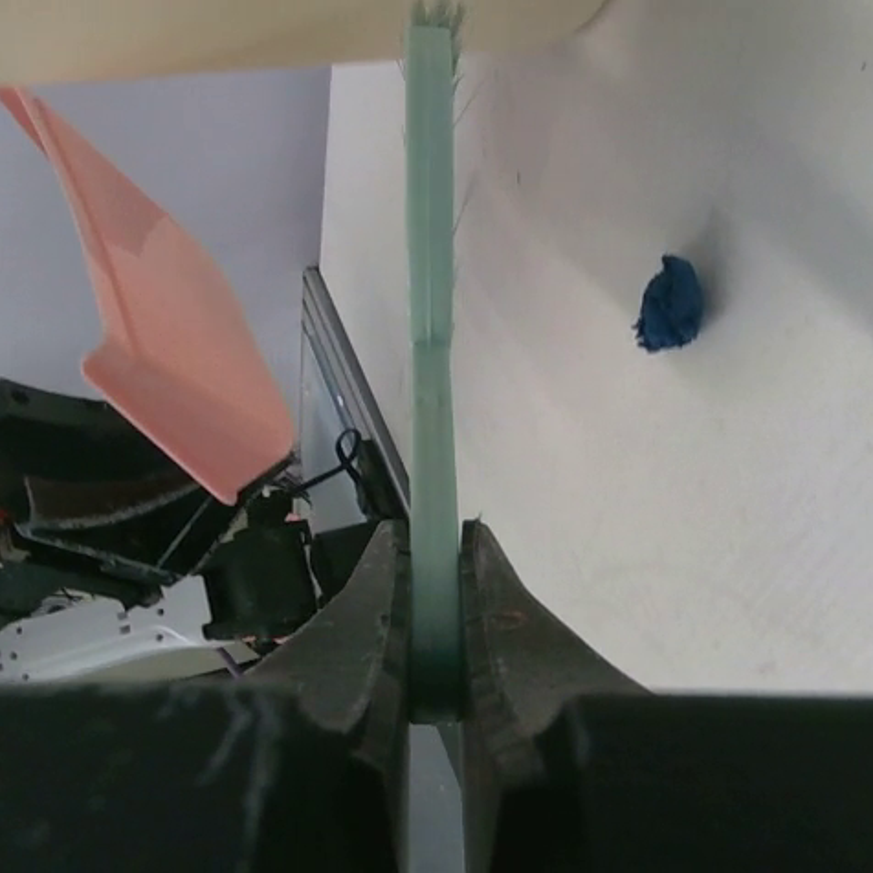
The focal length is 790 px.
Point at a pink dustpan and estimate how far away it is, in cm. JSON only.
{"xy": [175, 367], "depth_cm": 24.8}
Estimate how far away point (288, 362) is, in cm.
88.2
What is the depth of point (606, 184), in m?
0.295
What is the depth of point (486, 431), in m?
0.441
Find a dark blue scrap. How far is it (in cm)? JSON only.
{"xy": [672, 318], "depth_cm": 25.4}
